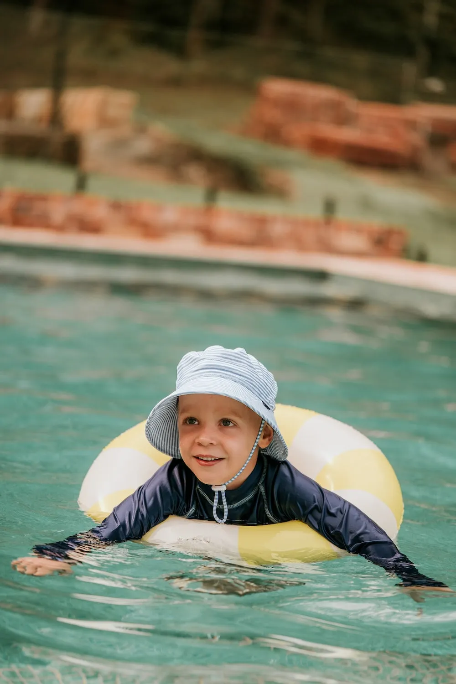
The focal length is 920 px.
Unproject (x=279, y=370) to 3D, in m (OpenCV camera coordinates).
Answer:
(0.31, 0.17, 5.55)

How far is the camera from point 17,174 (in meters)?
14.0

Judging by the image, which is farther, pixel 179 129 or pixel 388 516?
pixel 179 129

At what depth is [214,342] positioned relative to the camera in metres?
6.41

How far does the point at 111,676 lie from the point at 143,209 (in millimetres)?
10579

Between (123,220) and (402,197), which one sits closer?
(123,220)

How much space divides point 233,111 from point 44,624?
578 inches

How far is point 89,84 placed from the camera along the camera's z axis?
15.5 meters

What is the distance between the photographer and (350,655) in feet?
6.64

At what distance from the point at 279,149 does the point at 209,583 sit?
1410 centimetres

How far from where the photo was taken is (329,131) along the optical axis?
16.0m

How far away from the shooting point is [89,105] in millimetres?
15102

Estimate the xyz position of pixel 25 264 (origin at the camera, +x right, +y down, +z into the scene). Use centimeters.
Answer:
(-199, -76, 908)

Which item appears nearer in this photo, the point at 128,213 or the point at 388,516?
the point at 388,516

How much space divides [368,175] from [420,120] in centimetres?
162

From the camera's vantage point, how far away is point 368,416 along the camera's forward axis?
4.58 meters

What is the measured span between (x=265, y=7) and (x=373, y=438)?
14.1m

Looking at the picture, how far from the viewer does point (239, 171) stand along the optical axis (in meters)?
15.3

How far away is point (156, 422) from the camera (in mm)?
2443

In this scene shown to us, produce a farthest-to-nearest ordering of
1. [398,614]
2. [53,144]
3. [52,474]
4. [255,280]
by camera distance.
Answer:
[53,144] → [255,280] → [52,474] → [398,614]

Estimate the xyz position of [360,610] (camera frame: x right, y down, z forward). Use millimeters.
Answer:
(325, 661, 2273)

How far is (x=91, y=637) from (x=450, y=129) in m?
15.6

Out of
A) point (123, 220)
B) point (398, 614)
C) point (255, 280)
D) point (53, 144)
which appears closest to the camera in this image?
point (398, 614)
